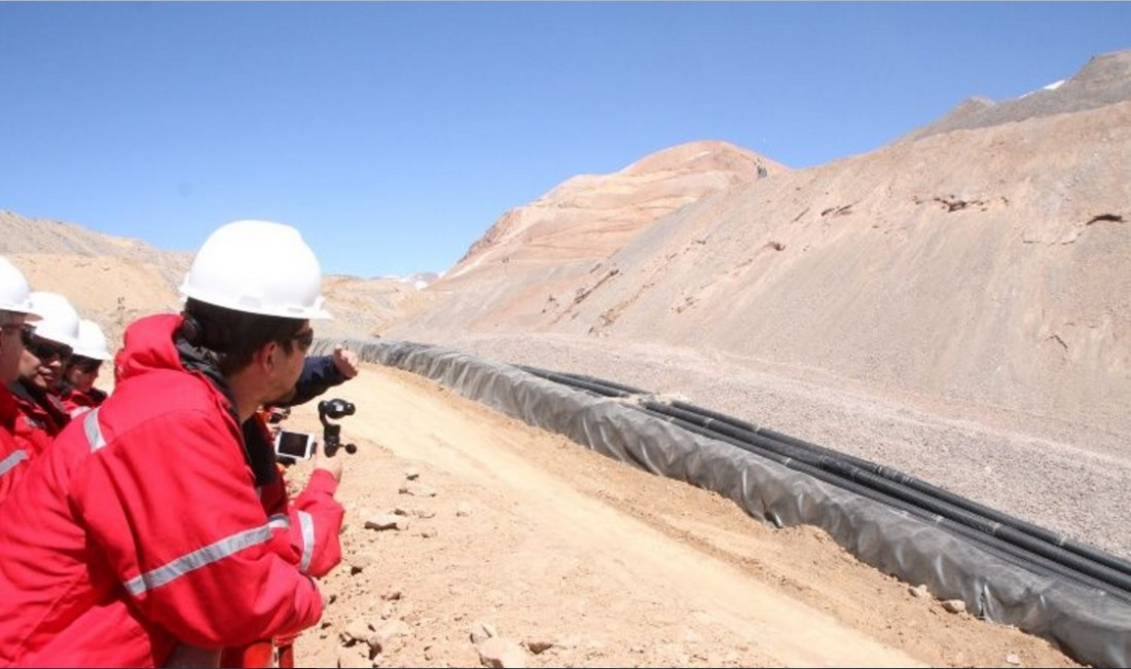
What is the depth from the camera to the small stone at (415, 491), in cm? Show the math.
Edges: (398, 488), (437, 493)
Physical span across the line of sight ≈ 29.4 cm
Span in the image = sqrt((437 - 398)^2 + (493 - 488)^2) = 39 px
Focal length ≈ 800 px
Distance from the camera = focal length * physical span / span in the image = 800 * 29.4 / 39 = 603.1 cm
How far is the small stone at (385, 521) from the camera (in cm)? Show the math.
Edges: (364, 523), (405, 521)
Physical span across the line of sight ≈ 27.1 cm
Span in the image = sqrt((405 - 364)^2 + (523 - 521)^2) = 41 px
Distance from the camera = focal length * physical span / span in the image = 800 * 27.1 / 41 = 528.8 cm
